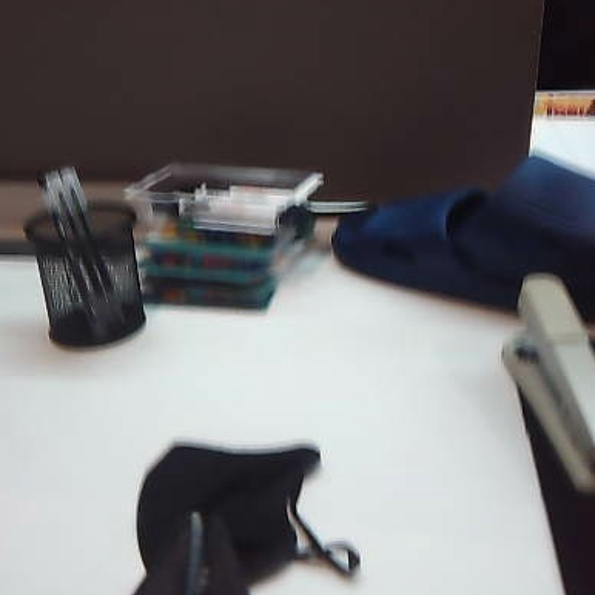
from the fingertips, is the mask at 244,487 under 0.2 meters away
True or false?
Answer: false
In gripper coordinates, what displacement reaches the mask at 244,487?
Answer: 0.009 meters left, 0.251 meters down, 0.224 meters forward
